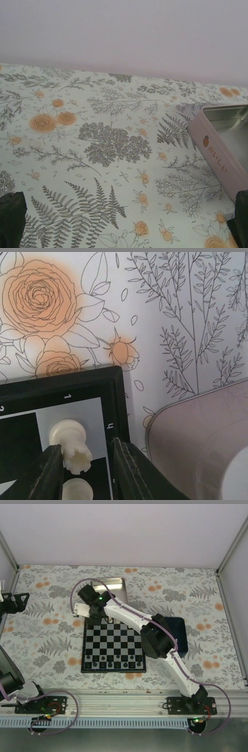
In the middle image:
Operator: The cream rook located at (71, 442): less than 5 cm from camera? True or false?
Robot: false
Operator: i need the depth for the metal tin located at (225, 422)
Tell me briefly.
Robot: Close to 11.7 cm.
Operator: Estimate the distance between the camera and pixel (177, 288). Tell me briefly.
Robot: 14.3 cm, roughly.
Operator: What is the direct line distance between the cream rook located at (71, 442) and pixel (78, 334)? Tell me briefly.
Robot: Looks like 5.8 cm.
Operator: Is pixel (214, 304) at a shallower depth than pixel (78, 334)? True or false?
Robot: false
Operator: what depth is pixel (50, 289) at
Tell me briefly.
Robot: Maybe 11.2 cm.
